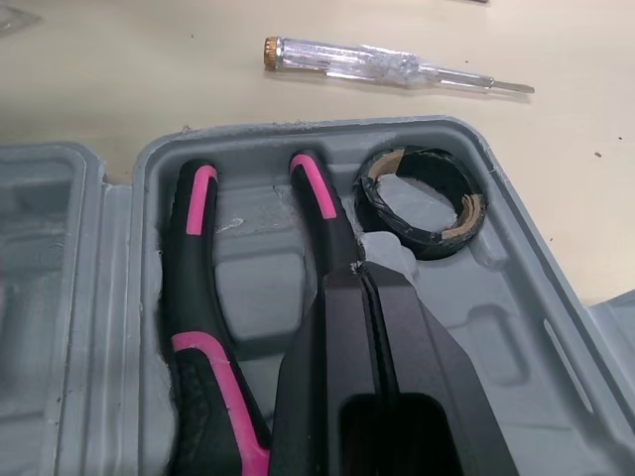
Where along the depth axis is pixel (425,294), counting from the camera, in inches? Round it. 5in
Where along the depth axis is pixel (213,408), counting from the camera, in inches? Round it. 3in
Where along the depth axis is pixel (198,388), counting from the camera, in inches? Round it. 4in
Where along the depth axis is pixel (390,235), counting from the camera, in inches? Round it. 5in
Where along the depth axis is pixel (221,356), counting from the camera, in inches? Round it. 4in
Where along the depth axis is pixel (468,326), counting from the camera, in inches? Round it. 5in
